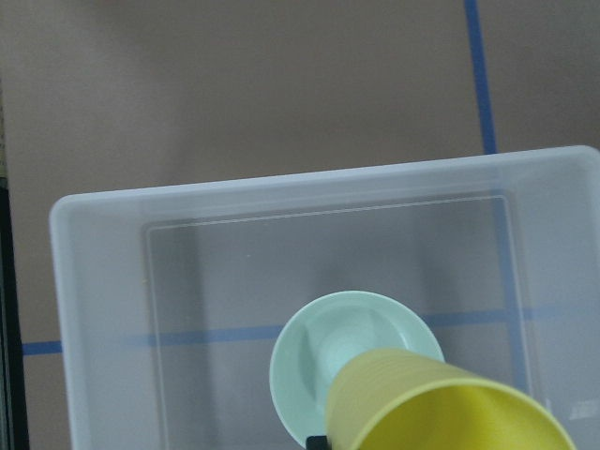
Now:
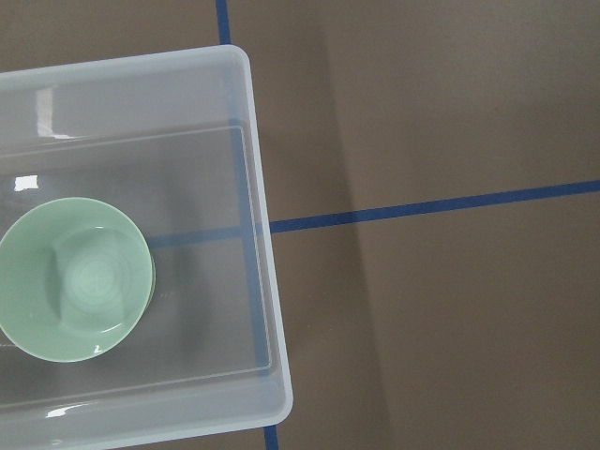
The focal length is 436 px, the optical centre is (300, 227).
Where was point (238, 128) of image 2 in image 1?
[501, 198]
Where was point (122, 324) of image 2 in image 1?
hidden
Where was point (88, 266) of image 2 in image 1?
[341, 346]
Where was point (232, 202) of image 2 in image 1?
[494, 281]
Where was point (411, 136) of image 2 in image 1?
out of view
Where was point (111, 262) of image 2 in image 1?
[364, 342]
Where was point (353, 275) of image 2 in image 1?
out of view
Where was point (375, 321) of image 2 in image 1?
out of view
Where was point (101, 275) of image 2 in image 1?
[355, 356]
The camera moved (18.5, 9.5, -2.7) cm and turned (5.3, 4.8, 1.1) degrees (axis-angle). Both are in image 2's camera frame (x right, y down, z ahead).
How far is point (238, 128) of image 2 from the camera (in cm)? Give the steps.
Same point in image 1: (501, 198)
Lens distortion: small
Without the rotation = (501, 198) rotated by (-5.3, -4.8, -1.1) degrees = (458, 235)
Shift in x = 458 - 238 = 220 px
Pixels from centre = 458 - 300 = 158 px
Depth = (focal length * move right - pixels from centre * move ahead) / shift = (436 * 18.5 - 158 * (-2.7)) / 220 = (8066 - (-426.6)) / 220 = 8492.6 / 220 = 38.6 cm
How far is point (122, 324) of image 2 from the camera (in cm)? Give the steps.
Same point in image 1: hidden, so can't triangulate
Depth ~ 36.1 cm
